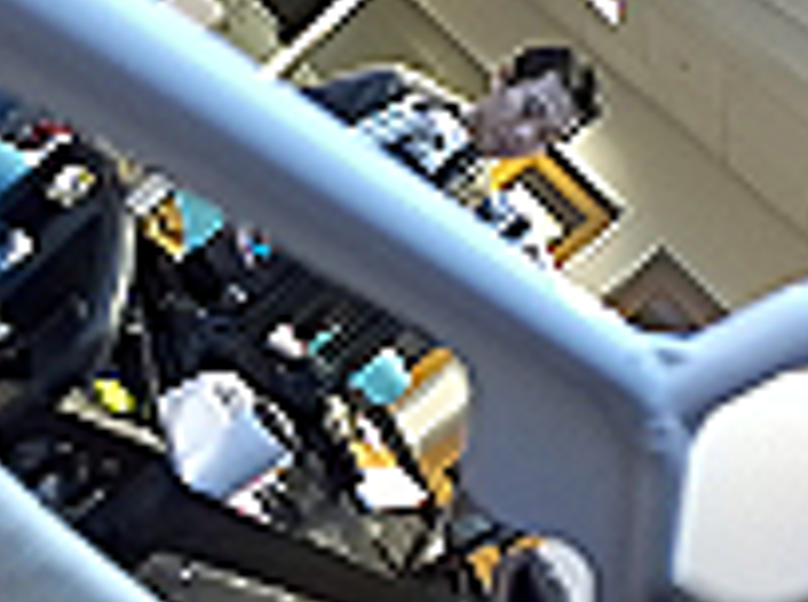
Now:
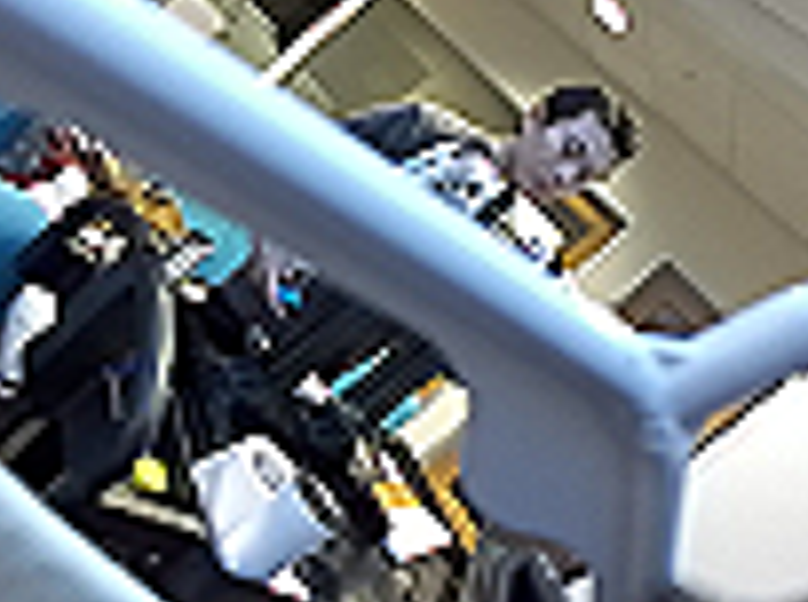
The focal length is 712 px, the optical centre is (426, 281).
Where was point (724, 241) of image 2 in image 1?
[719, 229]
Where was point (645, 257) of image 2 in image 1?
[641, 245]
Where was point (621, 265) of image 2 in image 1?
[618, 252]
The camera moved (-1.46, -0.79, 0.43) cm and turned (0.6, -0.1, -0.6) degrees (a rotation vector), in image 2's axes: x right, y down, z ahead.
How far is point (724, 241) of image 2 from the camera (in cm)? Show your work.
Same point in image 1: (719, 229)
Lens distortion: small
Corrected for the turn = (719, 229) rotated by (-0.6, 0.1, 0.6) degrees = (721, 240)
Shift in x = 721 - 724 = -3 px, too small to triangulate
Estimated depth: about 349.7 cm
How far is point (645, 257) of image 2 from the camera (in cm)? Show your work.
Same point in image 1: (641, 245)
Lens distortion: small
Corrected for the turn = (641, 245) rotated by (-0.6, 0.1, 0.6) degrees = (643, 255)
Shift in x = 643 - 645 = -2 px, too small to triangulate
Estimated depth: about 357.7 cm
